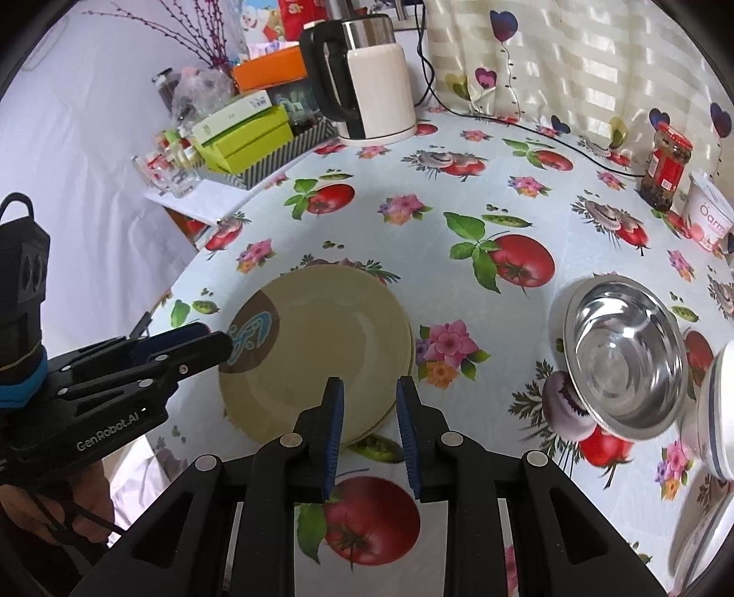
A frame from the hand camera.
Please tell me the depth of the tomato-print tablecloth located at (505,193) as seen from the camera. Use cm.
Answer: 28.9 cm
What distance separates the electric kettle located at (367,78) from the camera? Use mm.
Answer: 317 mm
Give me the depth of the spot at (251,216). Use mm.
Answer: 372 mm
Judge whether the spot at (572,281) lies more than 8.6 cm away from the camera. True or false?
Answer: true
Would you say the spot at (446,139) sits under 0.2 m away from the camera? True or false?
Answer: false
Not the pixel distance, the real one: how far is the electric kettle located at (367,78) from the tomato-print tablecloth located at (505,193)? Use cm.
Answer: 26.7 cm
